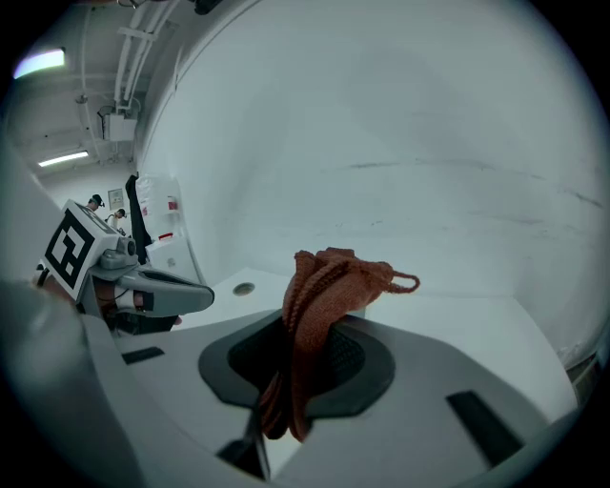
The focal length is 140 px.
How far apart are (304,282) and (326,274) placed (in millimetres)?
15

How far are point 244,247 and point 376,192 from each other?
504 mm

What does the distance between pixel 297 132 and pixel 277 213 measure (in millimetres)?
241

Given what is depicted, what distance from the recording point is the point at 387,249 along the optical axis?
0.31 meters

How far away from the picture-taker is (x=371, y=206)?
0.999ft

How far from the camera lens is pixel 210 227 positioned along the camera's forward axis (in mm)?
665

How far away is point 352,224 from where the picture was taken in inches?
13.25

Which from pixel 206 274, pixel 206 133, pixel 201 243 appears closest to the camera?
pixel 206 133

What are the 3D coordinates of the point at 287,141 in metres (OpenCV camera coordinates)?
(-0.048, -0.273, 0.353)

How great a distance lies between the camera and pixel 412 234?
275 mm

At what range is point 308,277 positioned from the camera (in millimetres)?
93

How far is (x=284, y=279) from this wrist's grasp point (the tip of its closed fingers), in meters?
0.34

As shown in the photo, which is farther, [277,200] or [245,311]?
[277,200]

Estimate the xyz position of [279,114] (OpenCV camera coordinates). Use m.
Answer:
(-0.072, -0.364, 0.338)

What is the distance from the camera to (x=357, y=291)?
0.08 metres

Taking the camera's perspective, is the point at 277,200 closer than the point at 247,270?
Yes

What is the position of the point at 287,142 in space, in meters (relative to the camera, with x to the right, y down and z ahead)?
(-0.048, -0.271, 0.354)

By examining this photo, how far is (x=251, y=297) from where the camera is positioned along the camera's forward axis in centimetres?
36.0

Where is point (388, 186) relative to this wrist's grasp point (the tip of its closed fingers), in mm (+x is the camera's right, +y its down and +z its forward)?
(188, -169, 168)

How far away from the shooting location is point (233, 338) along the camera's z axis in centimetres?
6.0

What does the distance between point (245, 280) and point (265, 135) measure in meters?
0.46

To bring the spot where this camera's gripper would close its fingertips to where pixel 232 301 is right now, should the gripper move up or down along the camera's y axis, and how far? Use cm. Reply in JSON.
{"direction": "down", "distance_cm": 11.2}

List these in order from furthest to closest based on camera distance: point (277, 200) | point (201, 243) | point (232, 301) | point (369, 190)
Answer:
point (201, 243)
point (277, 200)
point (232, 301)
point (369, 190)

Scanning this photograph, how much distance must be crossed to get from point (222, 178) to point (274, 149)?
29.2 cm

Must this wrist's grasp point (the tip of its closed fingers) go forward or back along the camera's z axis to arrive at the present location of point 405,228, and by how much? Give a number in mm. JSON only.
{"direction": "forward", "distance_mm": 173}

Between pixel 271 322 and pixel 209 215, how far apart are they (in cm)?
74.6
